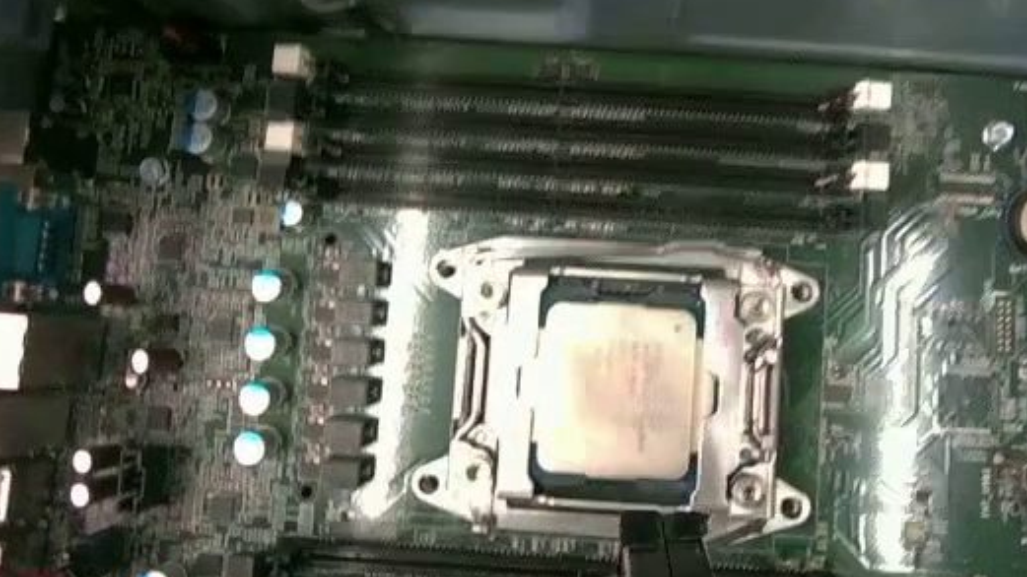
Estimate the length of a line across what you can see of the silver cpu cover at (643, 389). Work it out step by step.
Real size ≈ 8.2 cm
Opposite edges: (457, 381), (778, 396)
Size in the image = √((778 − 457)² + (396 − 381)²) = 321 px
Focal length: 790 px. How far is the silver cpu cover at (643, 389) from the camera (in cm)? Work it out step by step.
Depth = focal length × real size ÷ size in the image = 790 × 8.2 ÷ 321 = 20.2 cm
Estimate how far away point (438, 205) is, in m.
0.208
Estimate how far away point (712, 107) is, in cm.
21.0
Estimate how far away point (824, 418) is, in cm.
20.4
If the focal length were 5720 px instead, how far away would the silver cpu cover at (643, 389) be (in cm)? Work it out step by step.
Depth = focal length × real size ÷ size in the image = 5720 × 8.2 ÷ 321 = 146.1 cm
